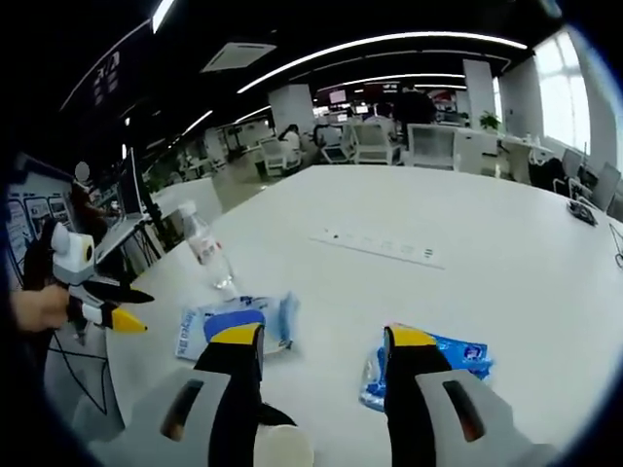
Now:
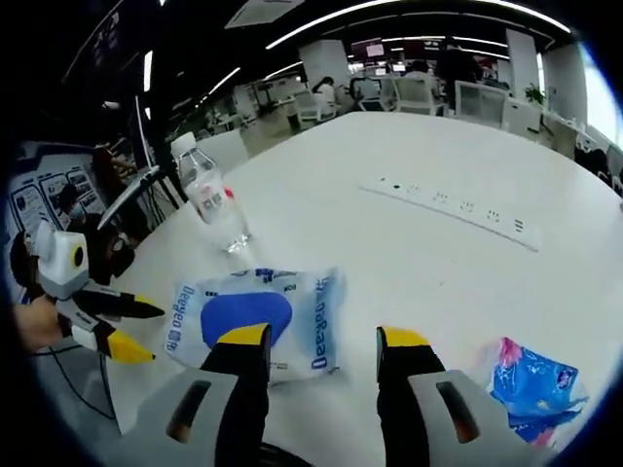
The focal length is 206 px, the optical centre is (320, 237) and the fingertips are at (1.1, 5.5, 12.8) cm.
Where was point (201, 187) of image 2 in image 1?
[201, 241]
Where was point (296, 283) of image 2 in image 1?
[267, 303]
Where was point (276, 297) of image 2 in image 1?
[254, 312]
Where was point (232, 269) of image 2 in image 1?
[223, 297]
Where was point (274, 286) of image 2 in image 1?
[252, 306]
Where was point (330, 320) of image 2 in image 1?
[288, 325]
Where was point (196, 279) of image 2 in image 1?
[197, 305]
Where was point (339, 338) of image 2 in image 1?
[294, 336]
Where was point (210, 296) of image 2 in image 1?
[209, 316]
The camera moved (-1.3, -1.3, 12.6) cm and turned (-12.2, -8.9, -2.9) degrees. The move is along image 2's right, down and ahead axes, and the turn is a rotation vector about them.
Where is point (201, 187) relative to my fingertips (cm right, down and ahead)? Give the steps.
Match in image 1: (201, 241)
Lens distortion: too large to triangulate
Depth ≈ 20.7 cm
Right of the camera ≈ -13.9 cm
Down from the camera ≈ -5.9 cm
From the fingertips = (right, down, depth) - fingertips = (-13.9, -5.9, 20.7) - (1.1, 5.5, 12.8) = (-15.0, -11.4, 7.9) cm
If I closed now, would that point be between the fingertips? no
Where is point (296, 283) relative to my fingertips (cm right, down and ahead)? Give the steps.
Match in image 1: (267, 303)
Lens distortion: too large to triangulate
Depth ≈ 20.2 cm
Right of the camera ≈ -2.4 cm
Down from the camera ≈ 4.7 cm
From the fingertips = (right, down, depth) - fingertips = (-2.4, 4.7, 20.2) - (1.1, 5.5, 12.8) = (-3.5, -0.8, 7.4) cm
If I closed now, would that point be between the fingertips? no
